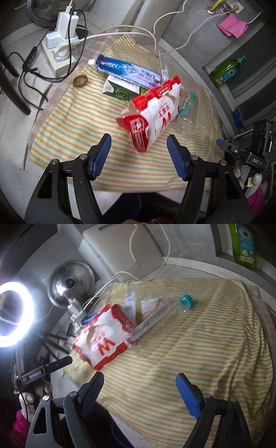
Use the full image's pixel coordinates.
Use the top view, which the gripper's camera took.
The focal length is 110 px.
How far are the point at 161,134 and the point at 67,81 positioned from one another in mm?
226

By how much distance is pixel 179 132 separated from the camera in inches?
10.13

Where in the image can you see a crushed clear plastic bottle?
(187,110)

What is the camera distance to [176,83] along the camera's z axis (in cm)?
19.0

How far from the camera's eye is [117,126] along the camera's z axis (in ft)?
0.59

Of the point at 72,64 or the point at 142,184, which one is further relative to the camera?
the point at 72,64

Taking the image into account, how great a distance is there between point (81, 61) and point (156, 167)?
27.4 centimetres

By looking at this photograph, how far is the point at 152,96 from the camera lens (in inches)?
5.78

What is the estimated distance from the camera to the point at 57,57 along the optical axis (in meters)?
0.15

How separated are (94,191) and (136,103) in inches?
6.15

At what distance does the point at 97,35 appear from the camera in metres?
0.19

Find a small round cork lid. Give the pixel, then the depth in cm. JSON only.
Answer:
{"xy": [79, 78], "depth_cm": 16.9}

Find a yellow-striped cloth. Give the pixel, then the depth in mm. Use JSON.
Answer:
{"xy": [82, 120], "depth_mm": 154}

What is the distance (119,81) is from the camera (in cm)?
17.8

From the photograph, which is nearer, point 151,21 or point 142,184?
point 142,184

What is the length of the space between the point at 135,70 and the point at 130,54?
154 millimetres

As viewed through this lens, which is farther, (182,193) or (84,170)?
(182,193)

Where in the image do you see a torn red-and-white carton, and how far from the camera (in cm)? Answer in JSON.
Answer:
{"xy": [152, 114], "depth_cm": 14.4}

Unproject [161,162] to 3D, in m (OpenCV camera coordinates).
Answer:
(0.046, 0.106, 0.187)

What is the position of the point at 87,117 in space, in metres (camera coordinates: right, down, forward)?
(-0.085, 0.014, 0.161)

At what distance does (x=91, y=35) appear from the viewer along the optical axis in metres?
0.26

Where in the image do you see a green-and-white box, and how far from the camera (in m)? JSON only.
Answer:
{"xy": [120, 89], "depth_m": 0.189}

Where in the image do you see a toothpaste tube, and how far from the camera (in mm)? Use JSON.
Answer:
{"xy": [128, 70], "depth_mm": 193}
